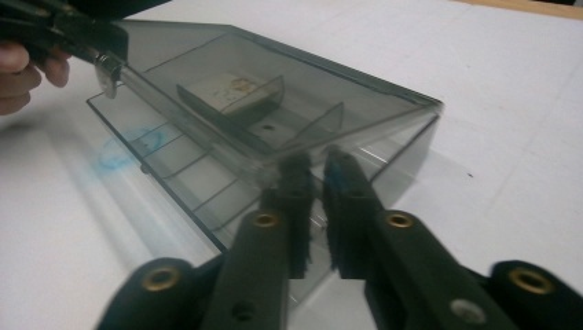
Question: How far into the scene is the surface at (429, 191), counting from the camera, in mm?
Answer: 174

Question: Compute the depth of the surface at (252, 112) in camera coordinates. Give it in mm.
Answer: 224

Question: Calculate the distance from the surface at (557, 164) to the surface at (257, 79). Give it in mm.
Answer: 209

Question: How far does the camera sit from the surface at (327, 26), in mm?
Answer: 348

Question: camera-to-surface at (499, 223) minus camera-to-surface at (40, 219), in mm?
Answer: -30

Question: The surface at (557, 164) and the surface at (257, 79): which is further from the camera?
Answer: surface at (257, 79)

